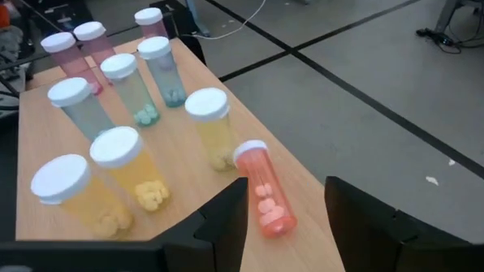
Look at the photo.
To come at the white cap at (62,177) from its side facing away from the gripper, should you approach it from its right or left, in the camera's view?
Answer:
left
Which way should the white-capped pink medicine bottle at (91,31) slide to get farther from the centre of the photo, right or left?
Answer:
left
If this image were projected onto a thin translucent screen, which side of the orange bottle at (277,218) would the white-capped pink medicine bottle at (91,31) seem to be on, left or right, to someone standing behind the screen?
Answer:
right
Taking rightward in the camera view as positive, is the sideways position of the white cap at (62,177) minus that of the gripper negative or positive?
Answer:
negative
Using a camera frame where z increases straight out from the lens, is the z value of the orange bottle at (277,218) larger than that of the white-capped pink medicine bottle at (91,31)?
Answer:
no
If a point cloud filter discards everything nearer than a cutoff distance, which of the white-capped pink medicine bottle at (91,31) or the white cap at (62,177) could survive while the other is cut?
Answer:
the white-capped pink medicine bottle
